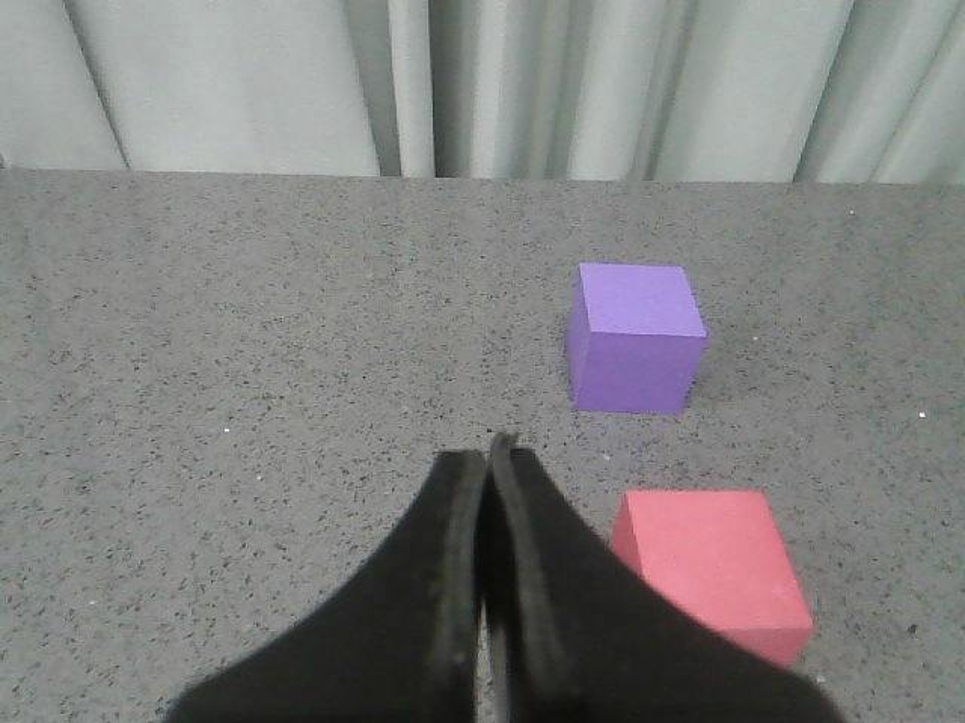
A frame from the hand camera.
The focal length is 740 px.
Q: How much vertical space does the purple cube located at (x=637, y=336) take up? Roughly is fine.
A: 60 millimetres
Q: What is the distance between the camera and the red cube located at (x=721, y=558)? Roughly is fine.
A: 285 millimetres
